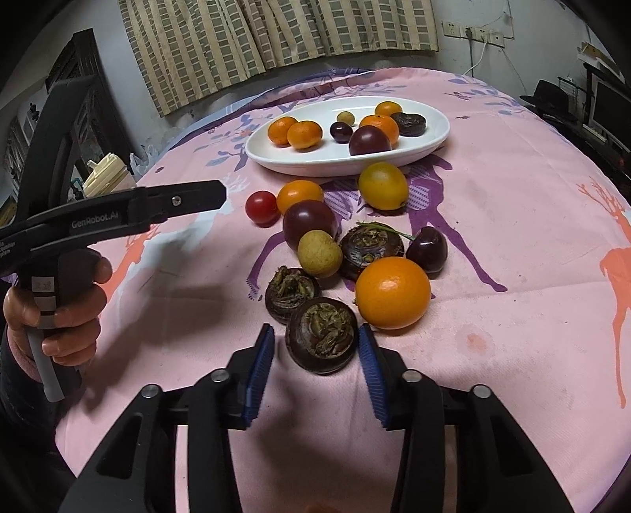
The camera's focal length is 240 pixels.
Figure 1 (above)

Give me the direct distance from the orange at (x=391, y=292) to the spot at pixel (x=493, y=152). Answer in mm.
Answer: 250
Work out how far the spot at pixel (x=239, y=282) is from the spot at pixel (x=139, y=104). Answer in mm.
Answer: 1620
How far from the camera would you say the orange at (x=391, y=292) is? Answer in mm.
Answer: 105
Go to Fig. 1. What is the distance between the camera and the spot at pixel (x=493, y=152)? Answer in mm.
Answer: 205
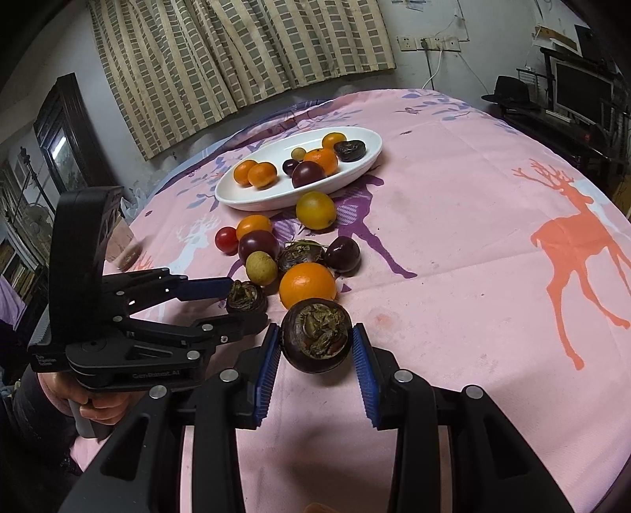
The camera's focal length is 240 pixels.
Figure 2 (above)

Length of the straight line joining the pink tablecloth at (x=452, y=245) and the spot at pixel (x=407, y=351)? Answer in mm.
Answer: 97
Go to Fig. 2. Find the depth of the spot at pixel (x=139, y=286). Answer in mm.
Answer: 152
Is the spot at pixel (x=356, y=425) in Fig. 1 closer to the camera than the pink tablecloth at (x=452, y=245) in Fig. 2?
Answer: yes
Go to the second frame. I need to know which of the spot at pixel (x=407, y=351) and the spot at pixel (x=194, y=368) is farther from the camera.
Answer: spot at pixel (x=407, y=351)
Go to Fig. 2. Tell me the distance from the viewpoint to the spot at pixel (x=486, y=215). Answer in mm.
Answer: 181
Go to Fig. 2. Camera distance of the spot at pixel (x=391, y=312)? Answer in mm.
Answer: 153
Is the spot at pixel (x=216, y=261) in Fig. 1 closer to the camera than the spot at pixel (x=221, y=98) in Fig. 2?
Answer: yes
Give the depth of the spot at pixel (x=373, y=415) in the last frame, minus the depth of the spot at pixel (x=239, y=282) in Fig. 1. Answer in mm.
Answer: -106
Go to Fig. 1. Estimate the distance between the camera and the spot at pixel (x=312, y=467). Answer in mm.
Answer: 86
